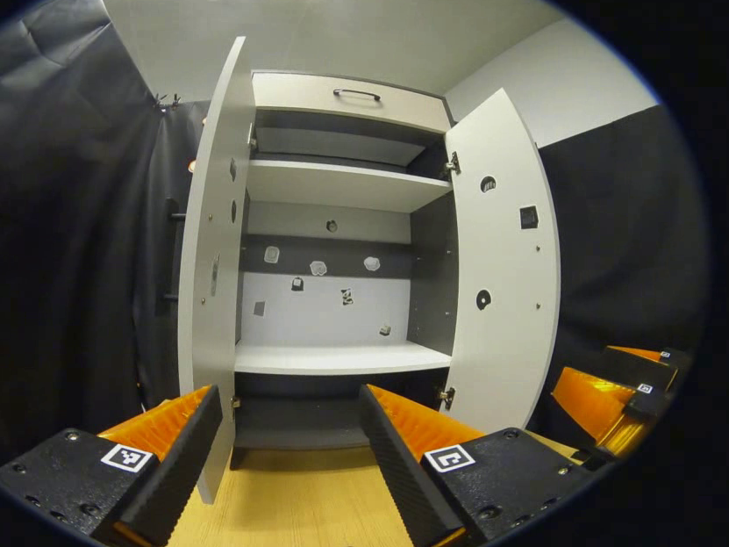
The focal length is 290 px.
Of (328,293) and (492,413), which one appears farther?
(328,293)

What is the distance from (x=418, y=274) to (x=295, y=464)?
41.4cm

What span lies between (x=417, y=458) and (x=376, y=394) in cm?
6.0

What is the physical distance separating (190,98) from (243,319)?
0.89 m

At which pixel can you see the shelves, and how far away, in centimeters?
[334,357], 35.5 centimeters

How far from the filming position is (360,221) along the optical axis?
1.589 ft

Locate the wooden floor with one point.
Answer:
(291, 500)

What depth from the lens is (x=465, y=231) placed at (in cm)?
33.7

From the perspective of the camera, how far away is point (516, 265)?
0.822 ft

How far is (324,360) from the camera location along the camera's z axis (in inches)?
13.42

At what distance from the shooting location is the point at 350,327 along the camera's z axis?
1.567 ft

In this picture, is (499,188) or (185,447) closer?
(185,447)

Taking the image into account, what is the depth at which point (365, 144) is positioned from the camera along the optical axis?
0.41 m

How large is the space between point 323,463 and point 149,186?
0.75 meters

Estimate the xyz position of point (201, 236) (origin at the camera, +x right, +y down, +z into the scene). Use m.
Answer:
(-0.095, -0.025, 0.143)

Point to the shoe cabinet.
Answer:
(334, 262)

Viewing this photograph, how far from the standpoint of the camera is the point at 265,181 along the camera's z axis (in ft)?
1.11

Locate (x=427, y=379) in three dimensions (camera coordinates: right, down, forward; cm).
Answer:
(10.4, 17.8, 39.1)

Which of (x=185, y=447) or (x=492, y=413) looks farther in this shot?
(x=492, y=413)

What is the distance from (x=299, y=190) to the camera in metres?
0.39
